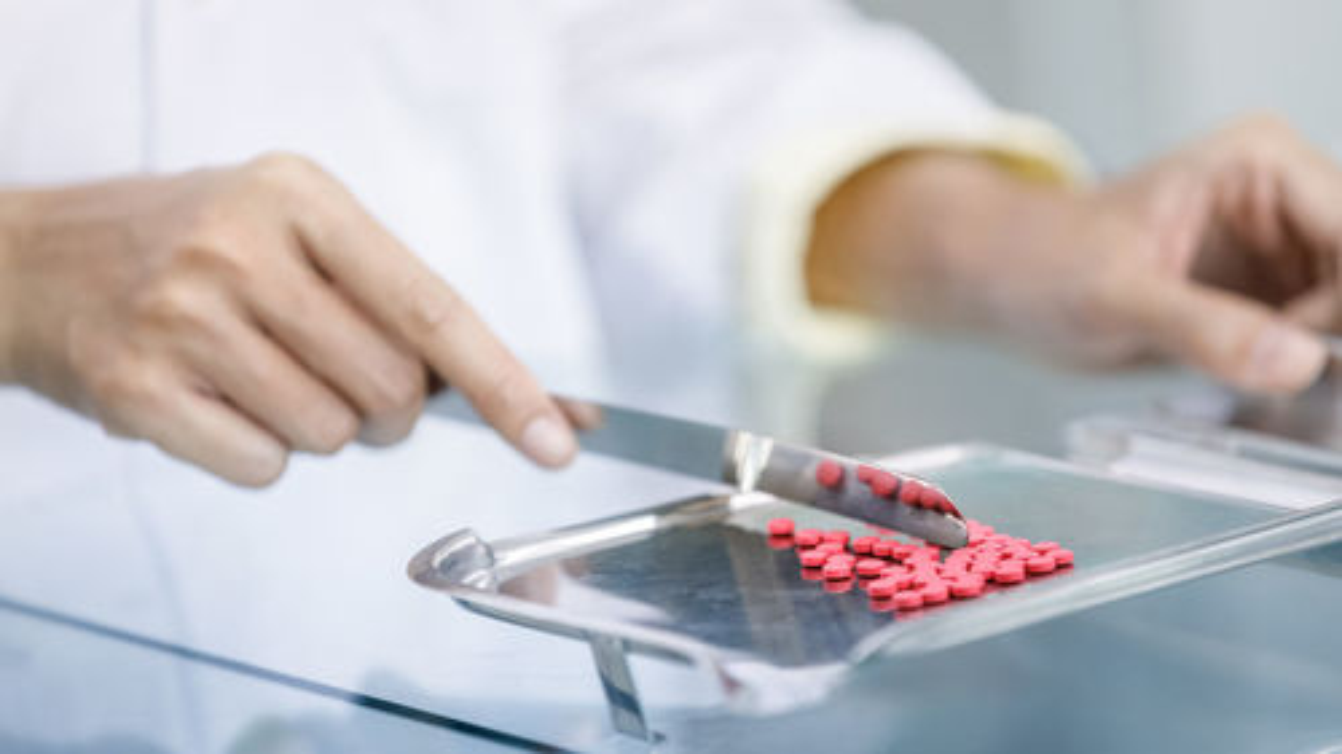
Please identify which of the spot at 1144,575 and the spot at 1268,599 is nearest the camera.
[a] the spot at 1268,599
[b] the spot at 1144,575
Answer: [b]
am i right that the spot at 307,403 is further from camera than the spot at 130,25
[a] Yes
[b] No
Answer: [b]
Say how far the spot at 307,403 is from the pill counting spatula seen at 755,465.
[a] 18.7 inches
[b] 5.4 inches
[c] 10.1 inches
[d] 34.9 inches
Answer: [b]
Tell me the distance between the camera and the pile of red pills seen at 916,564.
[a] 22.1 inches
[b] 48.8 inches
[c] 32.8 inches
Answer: [a]
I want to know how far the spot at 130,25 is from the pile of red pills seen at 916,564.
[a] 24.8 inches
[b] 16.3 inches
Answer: [b]
